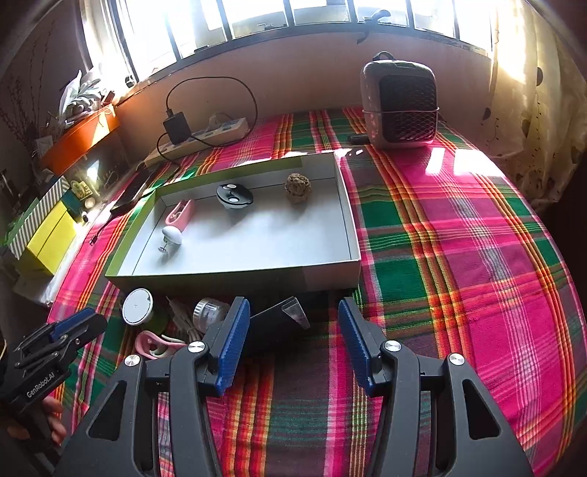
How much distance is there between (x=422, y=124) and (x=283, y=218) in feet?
0.779

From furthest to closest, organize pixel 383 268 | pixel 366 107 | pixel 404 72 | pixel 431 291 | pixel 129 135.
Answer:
pixel 129 135, pixel 366 107, pixel 404 72, pixel 383 268, pixel 431 291

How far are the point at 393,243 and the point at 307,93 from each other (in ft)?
1.415

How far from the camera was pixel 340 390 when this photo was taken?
0.387 ft

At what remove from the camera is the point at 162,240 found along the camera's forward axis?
240mm

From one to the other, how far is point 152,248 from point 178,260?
0.055 metres

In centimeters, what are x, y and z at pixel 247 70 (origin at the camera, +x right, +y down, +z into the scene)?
(-10.0, -39.4, 38.8)

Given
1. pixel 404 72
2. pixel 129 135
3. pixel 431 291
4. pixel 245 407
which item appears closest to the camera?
pixel 245 407

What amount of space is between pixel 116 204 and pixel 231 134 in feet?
0.871

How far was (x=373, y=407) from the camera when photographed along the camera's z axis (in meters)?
0.105

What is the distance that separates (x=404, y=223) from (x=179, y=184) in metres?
0.267

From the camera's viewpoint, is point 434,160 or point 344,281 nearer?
point 344,281

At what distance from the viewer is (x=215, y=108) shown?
1.491 ft

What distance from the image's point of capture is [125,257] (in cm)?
20.4

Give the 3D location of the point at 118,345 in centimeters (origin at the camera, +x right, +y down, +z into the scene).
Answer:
(-17.3, 9.9, 15.9)

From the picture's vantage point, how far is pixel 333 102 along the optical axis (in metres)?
0.445

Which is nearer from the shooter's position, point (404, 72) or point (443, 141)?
point (404, 72)

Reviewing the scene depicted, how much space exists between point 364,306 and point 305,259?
6.3 centimetres

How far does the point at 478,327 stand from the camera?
116mm

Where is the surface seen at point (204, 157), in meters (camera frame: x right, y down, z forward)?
(-0.164, -0.167, 0.379)

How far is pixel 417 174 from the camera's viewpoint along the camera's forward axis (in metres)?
0.239

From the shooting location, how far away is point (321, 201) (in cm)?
22.9

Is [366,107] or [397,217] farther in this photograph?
[366,107]
